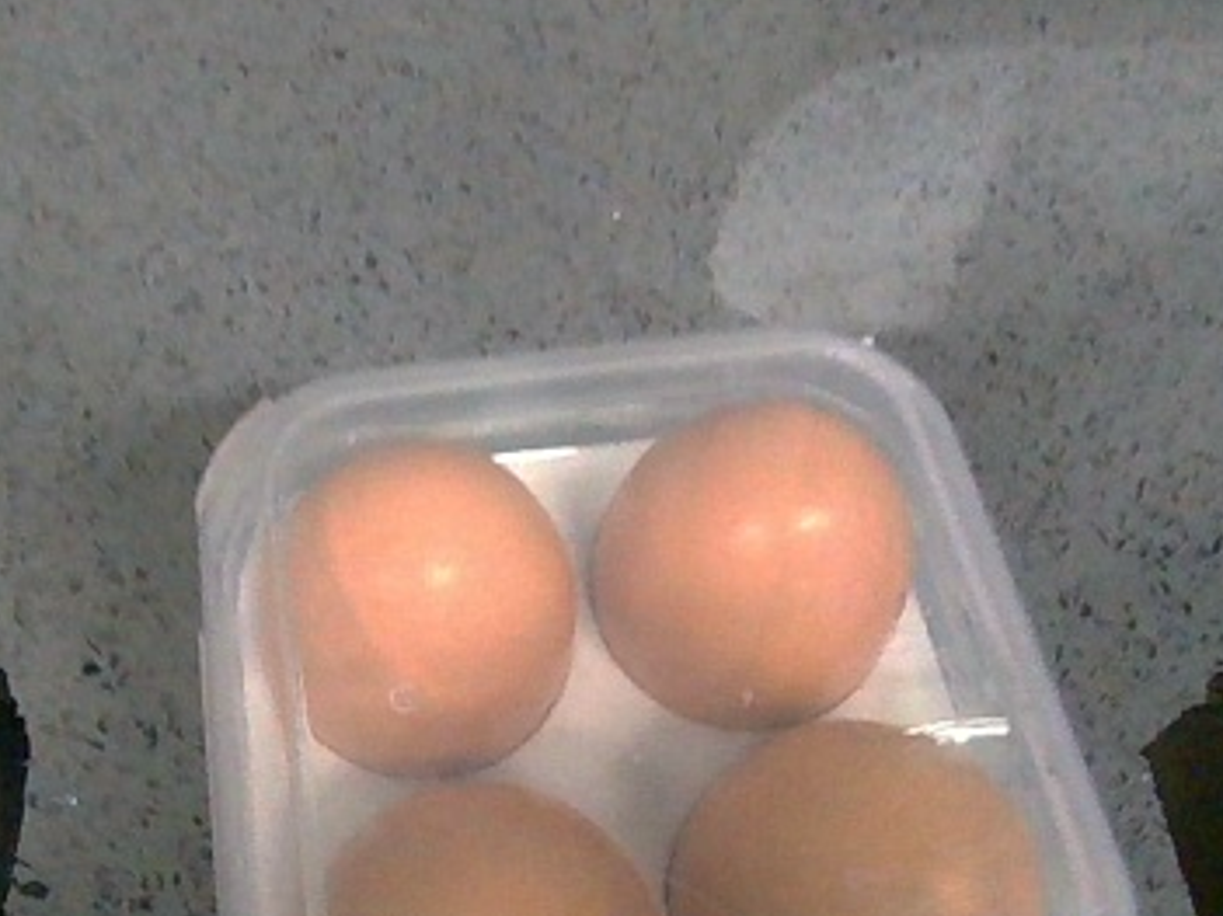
Query: To grasp the egg located at (757, 548), what opening width is needed?
Result: 4.0 centimeters
